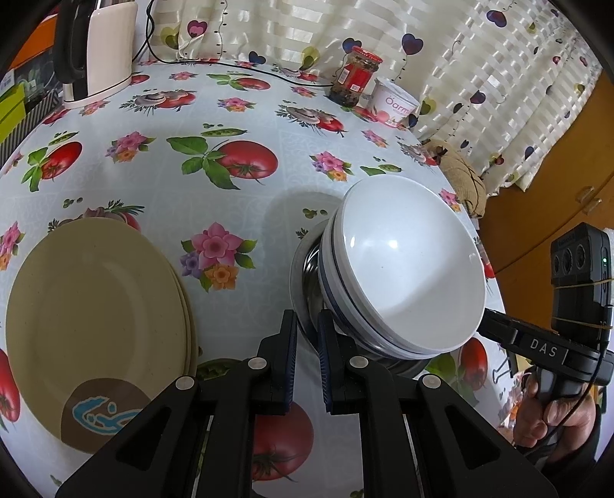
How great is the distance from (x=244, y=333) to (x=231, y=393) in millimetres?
88

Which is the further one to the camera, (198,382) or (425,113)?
(425,113)

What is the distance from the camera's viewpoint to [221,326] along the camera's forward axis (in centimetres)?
14.5

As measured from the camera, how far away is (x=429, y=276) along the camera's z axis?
0.150m

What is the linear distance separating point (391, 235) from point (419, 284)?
0.041 m

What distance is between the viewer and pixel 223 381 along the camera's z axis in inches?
2.66

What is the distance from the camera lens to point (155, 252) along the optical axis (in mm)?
120

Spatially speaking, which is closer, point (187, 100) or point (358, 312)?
point (358, 312)

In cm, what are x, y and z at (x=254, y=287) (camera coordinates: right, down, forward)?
(-3.6, 2.2, 16.6)

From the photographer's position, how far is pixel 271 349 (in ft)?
0.290

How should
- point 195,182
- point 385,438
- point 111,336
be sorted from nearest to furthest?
point 385,438 < point 111,336 < point 195,182

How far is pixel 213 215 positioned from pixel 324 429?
185mm

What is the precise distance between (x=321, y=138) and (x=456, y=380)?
344mm

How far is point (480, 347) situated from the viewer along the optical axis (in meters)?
0.220

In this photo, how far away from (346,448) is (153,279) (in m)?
0.172

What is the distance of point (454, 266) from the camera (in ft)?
0.459

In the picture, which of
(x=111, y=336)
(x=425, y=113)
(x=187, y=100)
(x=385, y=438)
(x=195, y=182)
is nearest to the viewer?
(x=385, y=438)

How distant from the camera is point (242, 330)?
0.488 feet

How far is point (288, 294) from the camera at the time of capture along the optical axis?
17.3 centimetres

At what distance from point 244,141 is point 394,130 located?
1.208ft

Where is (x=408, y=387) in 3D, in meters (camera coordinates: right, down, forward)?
(0.036, 0.045, 0.067)

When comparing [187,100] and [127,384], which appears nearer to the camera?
[127,384]

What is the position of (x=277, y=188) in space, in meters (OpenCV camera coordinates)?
(-0.027, -0.067, 0.222)
